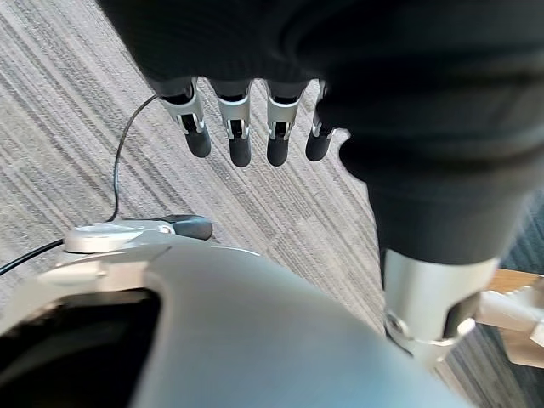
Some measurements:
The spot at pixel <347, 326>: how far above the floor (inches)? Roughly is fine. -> 22
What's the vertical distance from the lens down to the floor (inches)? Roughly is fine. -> 25
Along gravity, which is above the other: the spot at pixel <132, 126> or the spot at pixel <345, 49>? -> spot at pixel <345, 49>
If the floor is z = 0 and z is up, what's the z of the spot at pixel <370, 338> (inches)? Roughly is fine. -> 22
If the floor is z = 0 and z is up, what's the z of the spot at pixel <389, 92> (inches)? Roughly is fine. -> 23
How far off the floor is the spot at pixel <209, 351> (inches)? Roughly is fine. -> 22
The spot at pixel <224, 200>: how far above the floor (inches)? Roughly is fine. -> 0
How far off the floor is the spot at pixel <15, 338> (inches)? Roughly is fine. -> 21
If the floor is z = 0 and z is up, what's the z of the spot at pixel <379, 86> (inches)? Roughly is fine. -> 23
